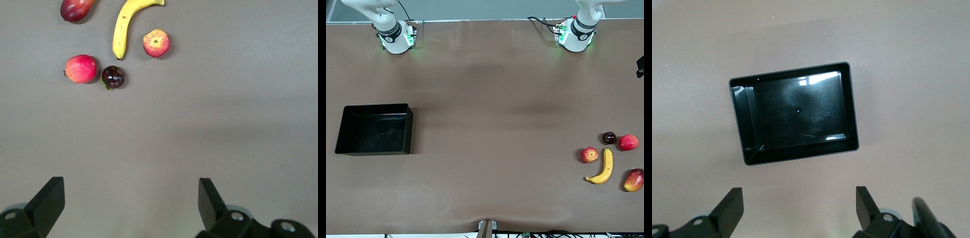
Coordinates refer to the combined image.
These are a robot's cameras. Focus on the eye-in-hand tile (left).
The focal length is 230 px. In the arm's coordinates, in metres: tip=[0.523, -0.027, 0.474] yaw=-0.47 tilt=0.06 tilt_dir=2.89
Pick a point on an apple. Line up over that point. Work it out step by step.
Apple: at (156, 43)
Going straight down, the gripper lands at: (152, 107)
Gap right in the image ≈ 0.016 m
Gap up in the image ≈ 0.167 m
Image right, in the arm's axes = (cos(yaw), sin(yaw)) = (cos(-0.47), sin(-0.47)) = (0.892, -0.453)
Image up, in the arm's axes = (-sin(yaw), cos(yaw)) = (0.453, 0.892)
Move = gap right × image right + gap up × image up = 0.016 × (0.892, -0.453) + 0.167 × (0.453, 0.892) = (0.090, 0.142) m
New position = tip + move = (0.523, -0.027) + (0.090, 0.142) = (0.613, 0.115) m
Length of the move = √(0.090² + 0.142²) = 0.168 m
Already lined up (within 0.02 m)? 0.168 ≥ 0.02, so no
